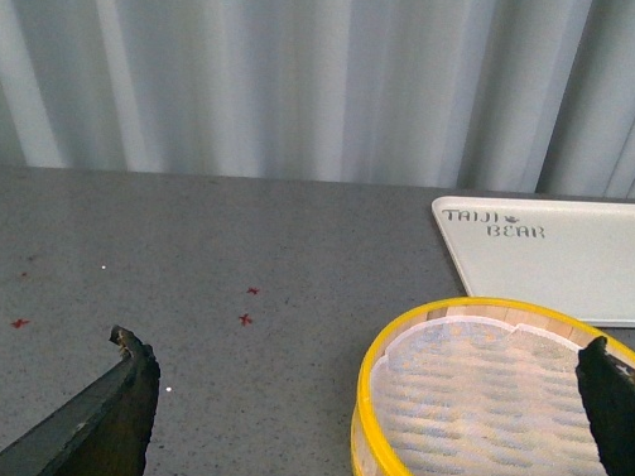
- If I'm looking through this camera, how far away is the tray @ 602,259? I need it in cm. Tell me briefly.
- The distance from the camera to the tray @ 602,259 is 61.3 centimeters.
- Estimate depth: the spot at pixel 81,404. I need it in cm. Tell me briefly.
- The estimated depth of the spot at pixel 81,404 from the camera is 7.7 centimeters.
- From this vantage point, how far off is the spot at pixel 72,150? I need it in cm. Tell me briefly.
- From the lens, the spot at pixel 72,150 is about 78.2 centimeters away.
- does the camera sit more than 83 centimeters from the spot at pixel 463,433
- no
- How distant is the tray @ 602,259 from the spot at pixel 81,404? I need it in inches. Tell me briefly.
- Measured in 3D, the distance from the spot at pixel 81,404 to the tray @ 602,259 is 26.0 inches.
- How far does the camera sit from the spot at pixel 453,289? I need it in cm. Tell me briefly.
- The distance from the camera to the spot at pixel 453,289 is 54.1 centimeters.
